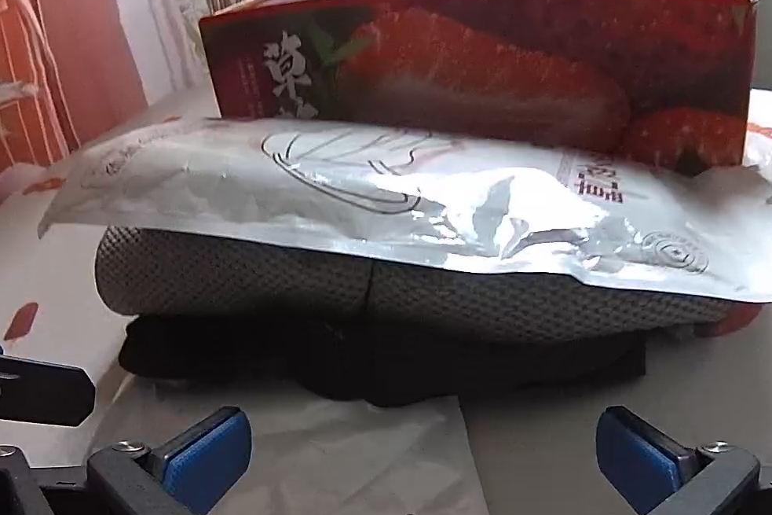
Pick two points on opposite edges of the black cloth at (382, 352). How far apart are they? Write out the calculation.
Real size ≈ 3.1 cm
Edges: (380, 405), (384, 321)
Apparent size = √((384 − 380)² + (405 − 321)²) = 84 px
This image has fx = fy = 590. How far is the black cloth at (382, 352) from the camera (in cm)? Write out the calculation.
Distance = focal length × real size ÷ apparent size = 590 × 3.1 ÷ 84 = 21.8 cm
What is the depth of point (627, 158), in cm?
27.8
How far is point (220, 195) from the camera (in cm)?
17.8
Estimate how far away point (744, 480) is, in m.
0.075
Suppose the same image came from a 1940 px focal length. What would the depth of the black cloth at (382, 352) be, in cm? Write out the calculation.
Distance = focal length × real size ÷ apparent size = 1940 × 3.1 ÷ 84 = 71.6 cm
